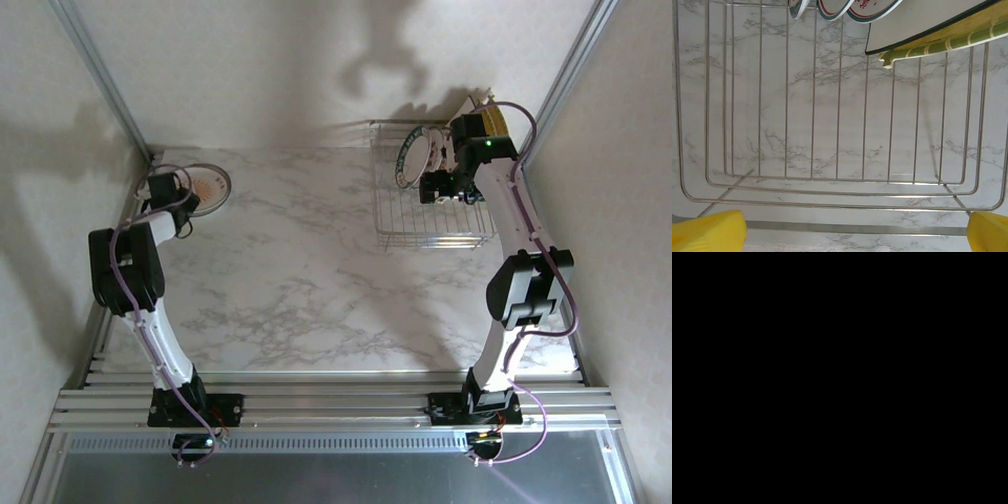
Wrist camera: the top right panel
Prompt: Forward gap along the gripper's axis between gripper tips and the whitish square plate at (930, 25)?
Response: 12.2 cm

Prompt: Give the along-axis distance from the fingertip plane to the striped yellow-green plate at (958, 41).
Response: 12.3 cm

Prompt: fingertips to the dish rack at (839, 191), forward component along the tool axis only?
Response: 16.2 cm

